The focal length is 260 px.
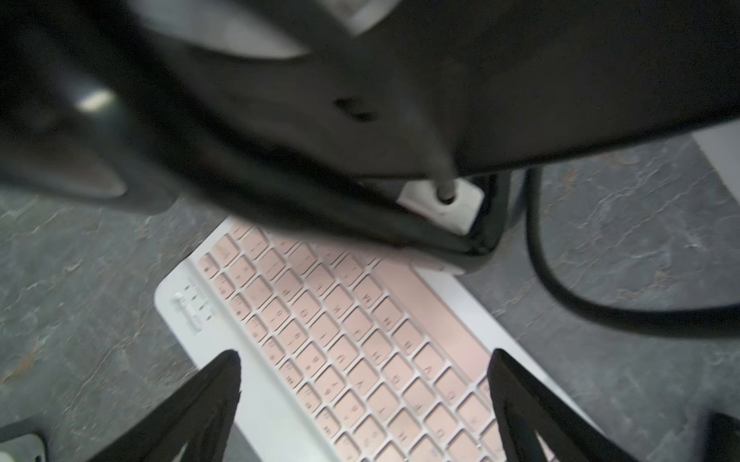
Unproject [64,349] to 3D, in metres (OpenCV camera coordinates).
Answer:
(-0.207, 0.081, 0.178)

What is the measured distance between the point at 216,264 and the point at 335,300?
84 mm

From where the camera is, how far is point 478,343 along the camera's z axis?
155mm

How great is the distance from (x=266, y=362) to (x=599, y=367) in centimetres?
19.8

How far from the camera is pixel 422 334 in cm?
15.9

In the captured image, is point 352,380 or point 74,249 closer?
point 352,380

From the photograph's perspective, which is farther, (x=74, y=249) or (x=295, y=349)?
(x=74, y=249)

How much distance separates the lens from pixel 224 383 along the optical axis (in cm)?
8.6

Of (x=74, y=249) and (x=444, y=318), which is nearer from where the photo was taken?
(x=444, y=318)

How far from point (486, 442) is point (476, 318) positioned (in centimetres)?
6.4

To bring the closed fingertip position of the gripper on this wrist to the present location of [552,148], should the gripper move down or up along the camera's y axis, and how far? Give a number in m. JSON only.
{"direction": "up", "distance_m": 0.072}

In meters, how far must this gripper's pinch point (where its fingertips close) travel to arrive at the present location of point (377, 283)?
0.072

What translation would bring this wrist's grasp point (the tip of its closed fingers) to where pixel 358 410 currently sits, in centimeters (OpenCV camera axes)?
(-0.4, 5.4, 6.0)

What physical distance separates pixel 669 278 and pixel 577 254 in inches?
2.02

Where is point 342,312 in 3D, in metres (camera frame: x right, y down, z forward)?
(-0.014, 0.052, 0.164)

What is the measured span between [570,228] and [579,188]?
0.025 m

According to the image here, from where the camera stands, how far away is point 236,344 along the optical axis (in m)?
0.166

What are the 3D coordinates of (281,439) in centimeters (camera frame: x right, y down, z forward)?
(-4.9, 12.1, 15.6)

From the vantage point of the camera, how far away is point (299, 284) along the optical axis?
16.9cm

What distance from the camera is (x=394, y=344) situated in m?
0.160

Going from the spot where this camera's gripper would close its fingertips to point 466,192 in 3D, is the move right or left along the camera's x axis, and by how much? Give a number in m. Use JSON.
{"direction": "right", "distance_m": 0.049}

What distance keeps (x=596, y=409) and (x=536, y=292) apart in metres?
0.065

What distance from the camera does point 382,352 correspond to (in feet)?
0.520

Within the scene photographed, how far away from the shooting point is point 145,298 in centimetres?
17.9

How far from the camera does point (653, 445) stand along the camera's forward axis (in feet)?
0.461
